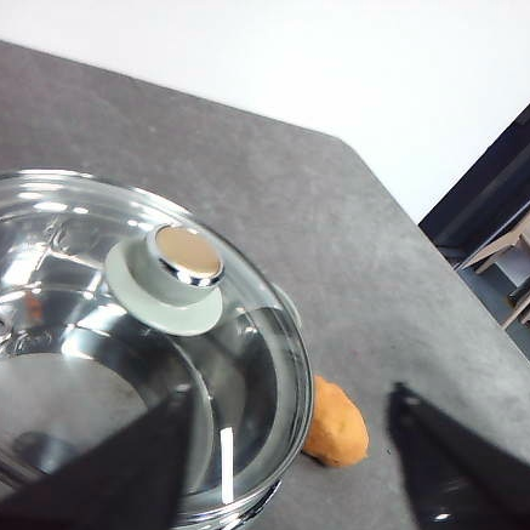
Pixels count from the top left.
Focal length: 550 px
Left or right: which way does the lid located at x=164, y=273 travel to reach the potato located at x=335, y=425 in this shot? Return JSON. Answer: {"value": "right"}
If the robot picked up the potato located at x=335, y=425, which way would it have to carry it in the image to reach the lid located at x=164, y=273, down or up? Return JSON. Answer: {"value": "up"}
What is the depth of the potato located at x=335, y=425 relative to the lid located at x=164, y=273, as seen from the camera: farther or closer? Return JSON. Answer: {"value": "farther"}
